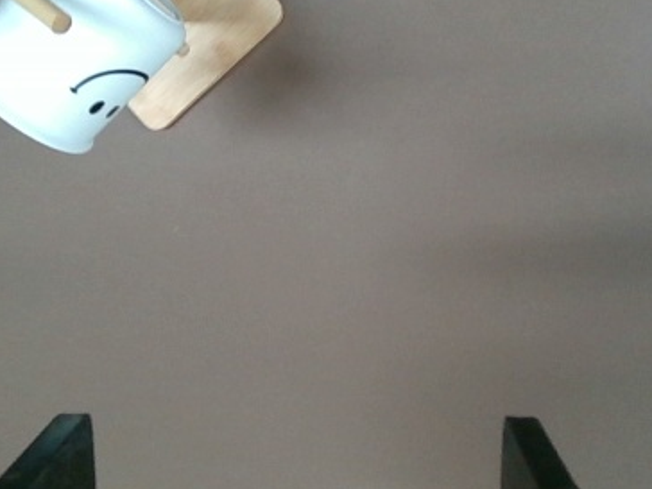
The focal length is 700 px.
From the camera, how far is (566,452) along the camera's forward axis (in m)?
0.640

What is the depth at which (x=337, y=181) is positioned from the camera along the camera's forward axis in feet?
2.013

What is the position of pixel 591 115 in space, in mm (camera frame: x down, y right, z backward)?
(-110, 226, -576)

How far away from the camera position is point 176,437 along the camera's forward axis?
68.3cm

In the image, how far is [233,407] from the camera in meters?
0.670

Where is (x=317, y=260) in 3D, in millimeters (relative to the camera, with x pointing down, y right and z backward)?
(13, -7, -630)

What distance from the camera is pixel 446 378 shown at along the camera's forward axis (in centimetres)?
63.9

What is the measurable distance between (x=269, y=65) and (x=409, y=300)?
0.242 metres

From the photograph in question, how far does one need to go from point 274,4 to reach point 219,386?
0.353 meters

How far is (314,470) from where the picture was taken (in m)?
0.673

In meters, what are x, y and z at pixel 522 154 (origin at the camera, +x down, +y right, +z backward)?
(-0.078, 0.169, -0.590)

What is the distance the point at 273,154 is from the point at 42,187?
0.724ft

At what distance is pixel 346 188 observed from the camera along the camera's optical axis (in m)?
0.614

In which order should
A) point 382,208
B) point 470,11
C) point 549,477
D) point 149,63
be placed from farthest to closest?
point 382,208 > point 470,11 > point 149,63 > point 549,477

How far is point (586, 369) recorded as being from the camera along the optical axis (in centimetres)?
62.2

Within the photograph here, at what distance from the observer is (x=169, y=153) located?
0.626 meters

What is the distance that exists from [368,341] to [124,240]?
243 millimetres

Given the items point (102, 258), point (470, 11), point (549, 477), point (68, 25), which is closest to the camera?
point (549, 477)

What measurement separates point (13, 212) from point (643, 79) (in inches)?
22.72

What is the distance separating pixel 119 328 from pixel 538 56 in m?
0.453

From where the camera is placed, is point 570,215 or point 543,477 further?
point 570,215

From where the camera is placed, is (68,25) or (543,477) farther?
(68,25)
